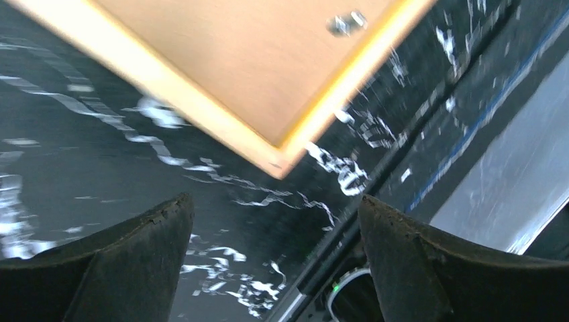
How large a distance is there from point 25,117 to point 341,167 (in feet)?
0.665

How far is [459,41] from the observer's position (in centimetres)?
23.6

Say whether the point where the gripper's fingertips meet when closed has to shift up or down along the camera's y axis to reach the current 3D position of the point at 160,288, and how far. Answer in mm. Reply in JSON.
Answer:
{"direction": "down", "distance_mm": 30}

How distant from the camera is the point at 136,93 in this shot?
147mm

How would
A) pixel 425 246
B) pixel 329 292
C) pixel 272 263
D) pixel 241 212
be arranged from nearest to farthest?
1. pixel 425 246
2. pixel 241 212
3. pixel 272 263
4. pixel 329 292

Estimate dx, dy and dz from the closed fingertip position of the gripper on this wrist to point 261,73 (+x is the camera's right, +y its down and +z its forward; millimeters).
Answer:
(-7, -67, 9)

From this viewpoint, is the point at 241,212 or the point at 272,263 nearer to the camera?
the point at 241,212

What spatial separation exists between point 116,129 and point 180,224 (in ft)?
0.209

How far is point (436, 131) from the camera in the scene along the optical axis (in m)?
0.283

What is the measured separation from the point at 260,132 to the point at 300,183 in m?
0.070

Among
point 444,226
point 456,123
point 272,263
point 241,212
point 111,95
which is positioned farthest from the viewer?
point 444,226

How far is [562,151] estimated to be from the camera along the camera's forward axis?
457 millimetres

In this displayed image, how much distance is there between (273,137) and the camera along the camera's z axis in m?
0.180

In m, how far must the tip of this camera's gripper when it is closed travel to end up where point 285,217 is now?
0.095

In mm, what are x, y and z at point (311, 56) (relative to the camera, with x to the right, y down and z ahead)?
(18, -61, 166)

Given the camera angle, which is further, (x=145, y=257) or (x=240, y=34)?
(x=240, y=34)

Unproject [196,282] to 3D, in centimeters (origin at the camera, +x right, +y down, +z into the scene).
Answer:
(-6.6, 9.3, 22.8)

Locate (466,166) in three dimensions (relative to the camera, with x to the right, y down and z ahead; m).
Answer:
(0.219, 0.003, 0.337)

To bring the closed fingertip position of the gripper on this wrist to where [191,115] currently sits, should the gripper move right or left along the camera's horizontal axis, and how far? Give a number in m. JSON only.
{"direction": "left", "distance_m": 0.042}

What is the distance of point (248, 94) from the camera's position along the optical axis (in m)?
0.161

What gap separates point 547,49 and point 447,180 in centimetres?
16.5

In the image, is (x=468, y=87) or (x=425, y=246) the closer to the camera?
(x=425, y=246)

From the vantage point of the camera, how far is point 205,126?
0.152 metres

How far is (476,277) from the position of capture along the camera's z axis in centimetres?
6.0

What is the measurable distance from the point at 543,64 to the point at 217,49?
0.360 m

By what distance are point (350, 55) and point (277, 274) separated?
0.654 ft

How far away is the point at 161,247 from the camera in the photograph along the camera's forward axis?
11.0cm
